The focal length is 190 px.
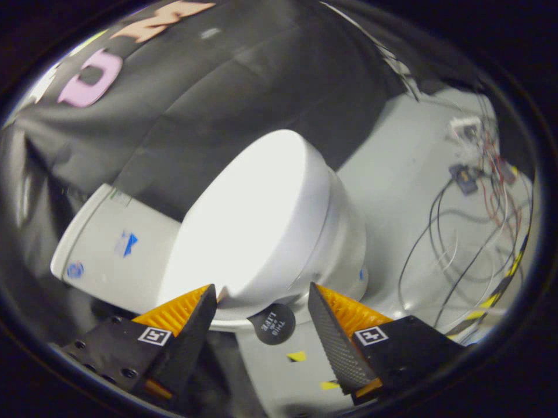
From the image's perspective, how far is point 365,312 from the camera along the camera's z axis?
0.094 meters

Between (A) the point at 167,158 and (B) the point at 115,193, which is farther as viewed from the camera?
(A) the point at 167,158

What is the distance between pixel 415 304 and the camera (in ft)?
0.838

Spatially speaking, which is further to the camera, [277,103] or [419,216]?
[277,103]

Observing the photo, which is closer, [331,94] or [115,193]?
[115,193]

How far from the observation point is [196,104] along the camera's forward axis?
478mm

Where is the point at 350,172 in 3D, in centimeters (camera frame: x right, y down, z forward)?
(26.3, -15.5, 66.0)

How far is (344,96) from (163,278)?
0.898 m

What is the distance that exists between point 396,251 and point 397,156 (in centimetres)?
38.0

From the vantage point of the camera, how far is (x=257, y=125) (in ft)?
1.921

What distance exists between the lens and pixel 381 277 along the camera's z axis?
0.356m

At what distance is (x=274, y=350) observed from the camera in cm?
37.4

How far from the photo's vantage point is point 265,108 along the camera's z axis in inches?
21.71

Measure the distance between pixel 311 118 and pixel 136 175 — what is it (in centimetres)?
68.6

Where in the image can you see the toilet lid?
[251,220]

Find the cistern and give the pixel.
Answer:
[114, 249]

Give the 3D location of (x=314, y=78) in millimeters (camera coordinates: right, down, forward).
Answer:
(135, -535, 512)

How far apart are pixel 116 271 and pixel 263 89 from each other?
2.381 ft

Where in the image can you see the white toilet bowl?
(344,244)

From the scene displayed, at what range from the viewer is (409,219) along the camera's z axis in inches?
15.37
